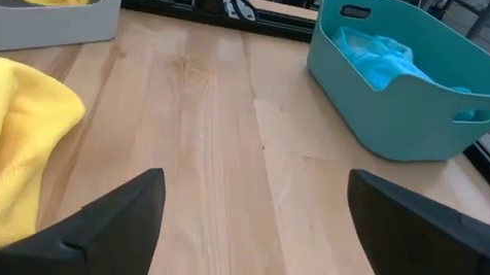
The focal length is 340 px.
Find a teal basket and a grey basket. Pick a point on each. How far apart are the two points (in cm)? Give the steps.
Teal basket: pixel (399, 118), depth: about 36.3 cm
Grey basket: pixel (8, 24), depth: about 38.2 cm
Gap across the image: about 45.4 cm
Depth gap = 38.2 - 36.3 = 1.9 cm
Distance = sqrt(gap across the image^2 + depth gap^2) = sqrt(45.4^2 + 1.9^2) = 45.4 cm
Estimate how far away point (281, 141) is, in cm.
39.0
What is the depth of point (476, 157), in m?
0.44
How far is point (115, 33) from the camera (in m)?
0.48
